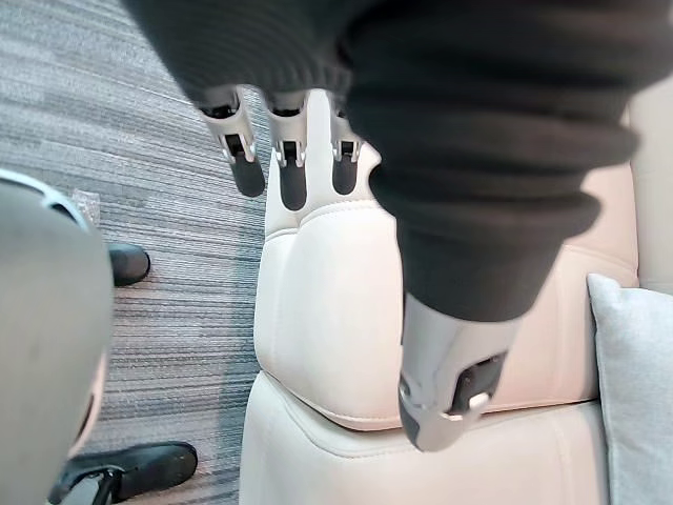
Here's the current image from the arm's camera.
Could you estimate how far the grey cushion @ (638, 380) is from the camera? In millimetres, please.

406

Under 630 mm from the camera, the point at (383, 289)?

Yes.

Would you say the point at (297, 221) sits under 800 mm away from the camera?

Yes.

